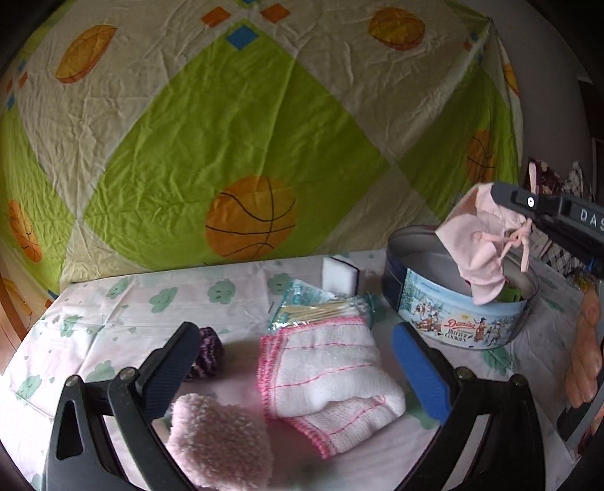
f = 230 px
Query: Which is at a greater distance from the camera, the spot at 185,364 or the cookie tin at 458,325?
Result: the cookie tin at 458,325
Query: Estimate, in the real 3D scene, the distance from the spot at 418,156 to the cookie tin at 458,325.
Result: 32.4 cm
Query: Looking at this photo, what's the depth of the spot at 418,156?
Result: 36.8 cm
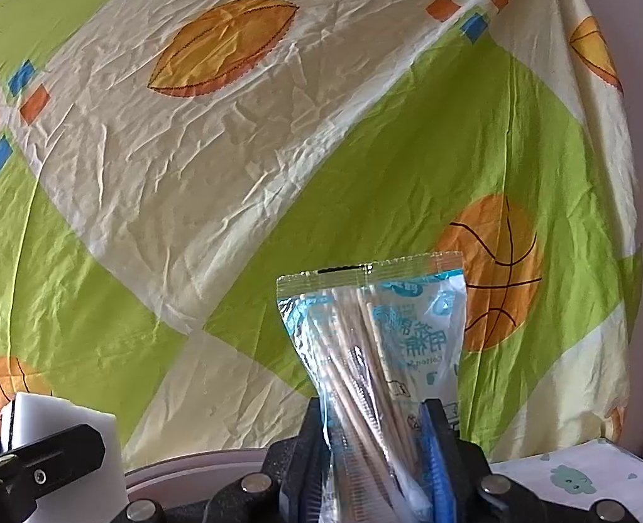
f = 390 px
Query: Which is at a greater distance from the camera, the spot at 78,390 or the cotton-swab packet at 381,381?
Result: the spot at 78,390
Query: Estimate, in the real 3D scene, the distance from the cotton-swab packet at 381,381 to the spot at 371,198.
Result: 28.4 cm
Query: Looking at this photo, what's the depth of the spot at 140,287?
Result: 34.2 cm
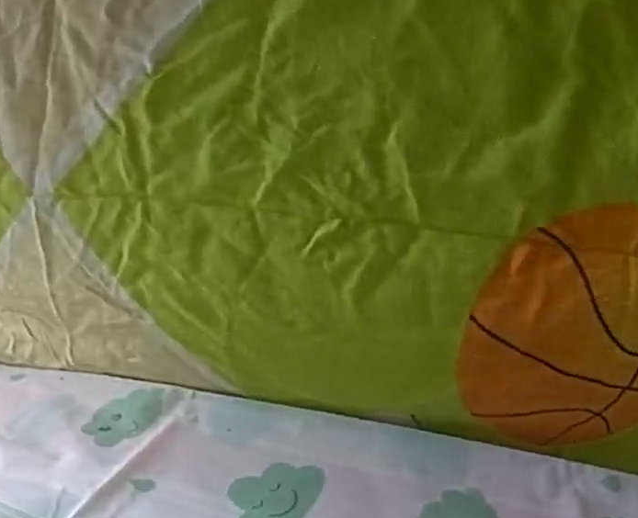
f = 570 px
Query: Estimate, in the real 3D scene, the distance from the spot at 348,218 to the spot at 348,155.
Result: 3.1 cm
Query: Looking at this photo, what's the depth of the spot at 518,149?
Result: 24.6 cm
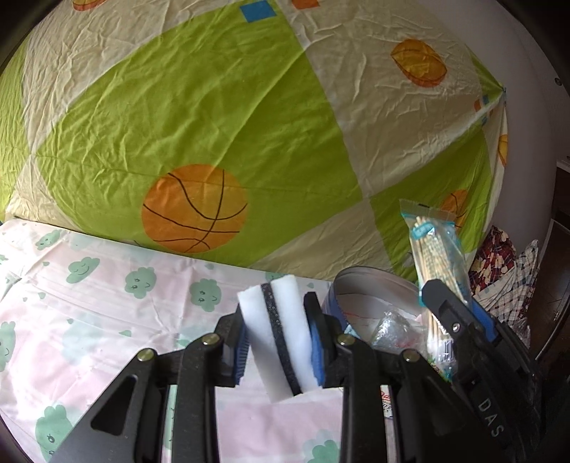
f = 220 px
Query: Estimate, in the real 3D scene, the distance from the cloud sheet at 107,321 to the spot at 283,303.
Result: 20.7 cm
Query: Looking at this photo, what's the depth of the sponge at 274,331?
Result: 9.2 cm
